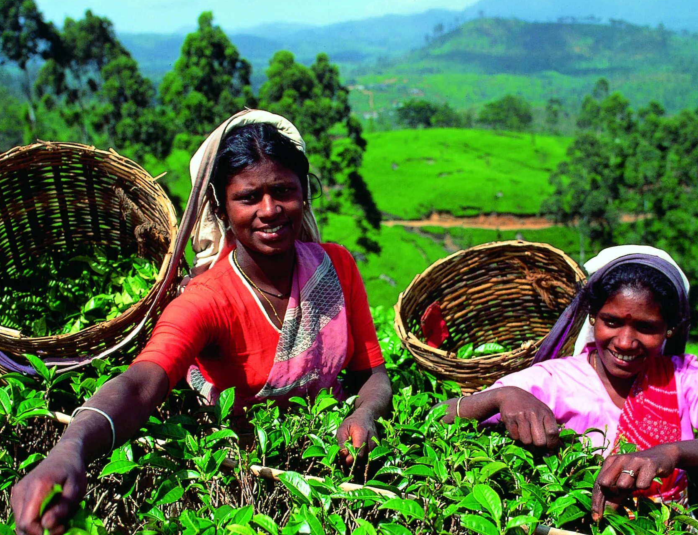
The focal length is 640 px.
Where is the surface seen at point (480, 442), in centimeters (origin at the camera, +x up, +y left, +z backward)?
(-49, -37, -180)

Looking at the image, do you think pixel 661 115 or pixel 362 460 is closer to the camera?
pixel 362 460

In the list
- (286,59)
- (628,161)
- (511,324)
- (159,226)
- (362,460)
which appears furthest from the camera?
(628,161)

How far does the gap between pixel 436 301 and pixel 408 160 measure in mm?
60539

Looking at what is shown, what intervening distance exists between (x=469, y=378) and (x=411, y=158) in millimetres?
62110

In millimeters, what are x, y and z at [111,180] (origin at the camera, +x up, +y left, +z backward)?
(423, 1158, -3088)

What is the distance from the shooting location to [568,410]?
8.02ft

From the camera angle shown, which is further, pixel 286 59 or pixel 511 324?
pixel 286 59

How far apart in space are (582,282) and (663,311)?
46 cm

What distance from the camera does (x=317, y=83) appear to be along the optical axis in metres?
29.0

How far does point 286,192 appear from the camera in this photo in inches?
91.2

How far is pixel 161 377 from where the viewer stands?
1826 millimetres

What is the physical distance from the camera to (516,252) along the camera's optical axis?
141 inches

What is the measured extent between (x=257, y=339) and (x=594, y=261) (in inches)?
56.9

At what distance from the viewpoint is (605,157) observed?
37.7m

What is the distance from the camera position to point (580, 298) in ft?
8.53

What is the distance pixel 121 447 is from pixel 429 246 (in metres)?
44.4

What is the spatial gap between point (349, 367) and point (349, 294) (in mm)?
298

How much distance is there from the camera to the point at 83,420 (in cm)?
150

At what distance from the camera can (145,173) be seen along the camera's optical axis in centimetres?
287

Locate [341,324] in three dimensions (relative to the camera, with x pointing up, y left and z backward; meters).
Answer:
(-0.22, 0.03, -2.49)

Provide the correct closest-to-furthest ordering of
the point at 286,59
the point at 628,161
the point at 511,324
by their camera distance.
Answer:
the point at 511,324, the point at 286,59, the point at 628,161

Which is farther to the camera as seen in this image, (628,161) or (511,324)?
(628,161)
